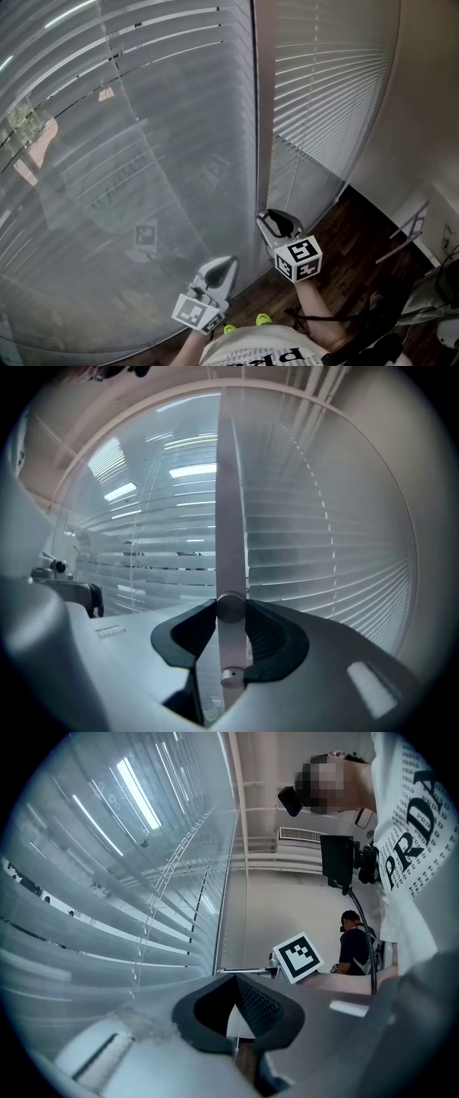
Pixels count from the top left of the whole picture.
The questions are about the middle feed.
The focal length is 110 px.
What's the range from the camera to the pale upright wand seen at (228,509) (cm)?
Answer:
Estimated at 11.6 centimeters.
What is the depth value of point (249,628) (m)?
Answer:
Estimated at 0.090 meters.
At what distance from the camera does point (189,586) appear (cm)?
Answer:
Approximately 14.4 centimeters.
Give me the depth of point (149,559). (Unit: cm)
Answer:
About 15.1 centimeters.
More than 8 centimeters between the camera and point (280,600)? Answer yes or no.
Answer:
Yes
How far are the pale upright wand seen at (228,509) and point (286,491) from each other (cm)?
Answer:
Around 12.1 centimeters.
